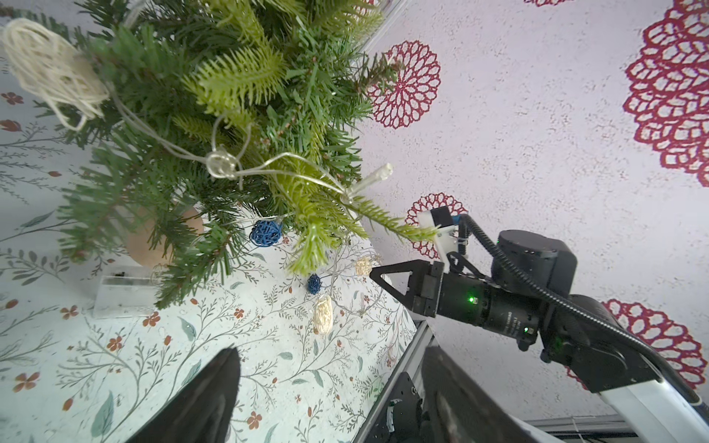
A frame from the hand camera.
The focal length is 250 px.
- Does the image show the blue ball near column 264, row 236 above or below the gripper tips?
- Above.
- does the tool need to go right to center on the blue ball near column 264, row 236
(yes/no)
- No.
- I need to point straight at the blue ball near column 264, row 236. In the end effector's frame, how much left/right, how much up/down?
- 6.9 cm left, 3.2 cm down.
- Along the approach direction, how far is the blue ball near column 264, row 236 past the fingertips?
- Approximately 14.3 cm.
